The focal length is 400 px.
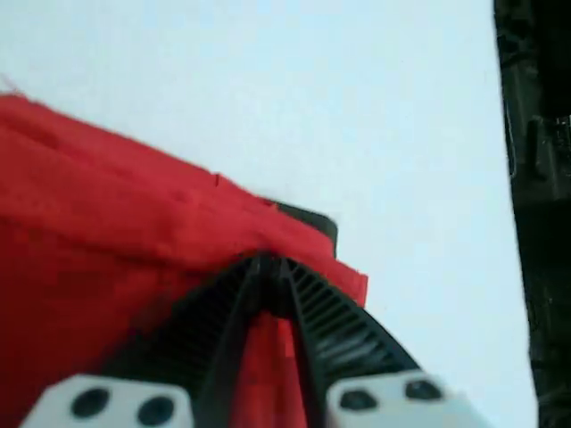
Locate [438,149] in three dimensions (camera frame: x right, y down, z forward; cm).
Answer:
(9.7, -4.4, 27.0)

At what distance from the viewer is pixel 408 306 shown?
230mm

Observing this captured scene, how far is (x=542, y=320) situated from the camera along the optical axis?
1.500m

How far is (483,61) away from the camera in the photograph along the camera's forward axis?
31.4 cm

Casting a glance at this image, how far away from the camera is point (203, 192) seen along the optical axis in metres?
0.153

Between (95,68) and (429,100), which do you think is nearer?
(95,68)

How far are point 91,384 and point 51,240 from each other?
5.9cm

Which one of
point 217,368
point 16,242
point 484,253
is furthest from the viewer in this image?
point 484,253

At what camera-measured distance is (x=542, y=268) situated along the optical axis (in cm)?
150.2

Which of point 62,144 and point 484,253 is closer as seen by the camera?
point 62,144

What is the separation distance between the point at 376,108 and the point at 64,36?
163 millimetres

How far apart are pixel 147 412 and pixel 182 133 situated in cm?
11.8

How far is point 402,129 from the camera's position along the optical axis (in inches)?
9.90

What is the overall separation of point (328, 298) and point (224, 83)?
11.9 cm

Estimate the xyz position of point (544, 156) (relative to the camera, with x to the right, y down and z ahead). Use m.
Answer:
(1.011, -0.234, 1.628)

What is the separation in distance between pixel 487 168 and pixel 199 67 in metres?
0.221

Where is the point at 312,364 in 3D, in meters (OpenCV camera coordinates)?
(0.004, 0.033, 0.087)

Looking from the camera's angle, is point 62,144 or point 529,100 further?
point 529,100

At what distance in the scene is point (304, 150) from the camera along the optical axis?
0.660ft

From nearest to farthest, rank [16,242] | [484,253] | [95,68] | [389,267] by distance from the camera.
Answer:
[16,242]
[95,68]
[389,267]
[484,253]

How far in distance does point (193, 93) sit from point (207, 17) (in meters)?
0.040

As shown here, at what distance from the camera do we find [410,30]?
0.895ft

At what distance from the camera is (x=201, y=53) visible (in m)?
0.181
